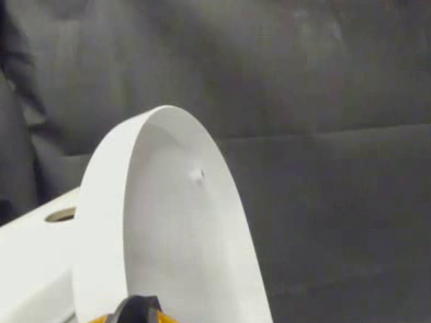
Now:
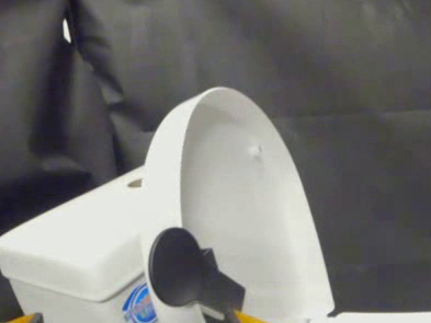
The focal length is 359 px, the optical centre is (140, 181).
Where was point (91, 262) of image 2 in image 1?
[2, 314]
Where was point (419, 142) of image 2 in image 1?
[355, 162]
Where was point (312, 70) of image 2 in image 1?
[243, 90]
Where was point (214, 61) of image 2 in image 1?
[143, 80]
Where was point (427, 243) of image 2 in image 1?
[366, 261]
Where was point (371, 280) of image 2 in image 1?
[309, 300]
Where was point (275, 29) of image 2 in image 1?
[207, 46]
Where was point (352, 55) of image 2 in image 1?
[287, 74]
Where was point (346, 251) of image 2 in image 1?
[280, 273]
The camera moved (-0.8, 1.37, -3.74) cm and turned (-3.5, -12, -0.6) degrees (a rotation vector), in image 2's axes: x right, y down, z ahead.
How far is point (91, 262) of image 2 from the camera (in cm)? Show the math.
Same point in image 1: (2, 314)
Lens distortion: too large to triangulate
Depth ≈ 21.4 cm
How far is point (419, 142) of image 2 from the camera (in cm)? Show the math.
Same point in image 1: (355, 162)
Lens distortion: too large to triangulate
Depth ≈ 54.8 cm
